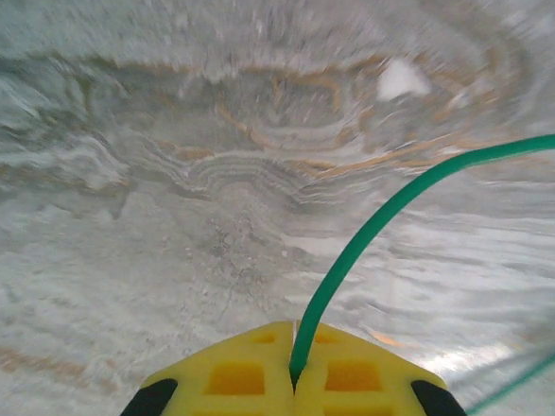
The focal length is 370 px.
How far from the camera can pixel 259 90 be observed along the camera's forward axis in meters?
0.157

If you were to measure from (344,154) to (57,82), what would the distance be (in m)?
0.125

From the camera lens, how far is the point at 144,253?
6.28 inches

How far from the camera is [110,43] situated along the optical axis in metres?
0.156

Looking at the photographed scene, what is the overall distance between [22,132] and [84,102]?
0.029m

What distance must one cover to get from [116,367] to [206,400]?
0.123 metres

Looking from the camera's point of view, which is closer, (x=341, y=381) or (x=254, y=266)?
(x=341, y=381)

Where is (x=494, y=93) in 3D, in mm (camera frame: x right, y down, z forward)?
(95, -50, 157)

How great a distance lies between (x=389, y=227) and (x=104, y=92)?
13.4 centimetres

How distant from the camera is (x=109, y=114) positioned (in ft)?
0.515

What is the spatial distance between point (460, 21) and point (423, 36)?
0.059 ft

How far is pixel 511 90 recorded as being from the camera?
15.7cm

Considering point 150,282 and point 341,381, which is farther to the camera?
point 150,282

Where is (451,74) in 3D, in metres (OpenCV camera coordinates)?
(0.075, -0.058, 0.156)

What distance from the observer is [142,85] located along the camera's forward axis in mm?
156

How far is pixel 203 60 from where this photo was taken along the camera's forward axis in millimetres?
156

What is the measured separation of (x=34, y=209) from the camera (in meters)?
0.159

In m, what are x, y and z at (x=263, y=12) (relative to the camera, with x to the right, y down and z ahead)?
(-0.006, -0.083, 0.155)

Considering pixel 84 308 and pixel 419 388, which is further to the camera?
pixel 84 308

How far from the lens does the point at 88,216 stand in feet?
0.521

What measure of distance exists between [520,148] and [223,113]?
0.426 feet
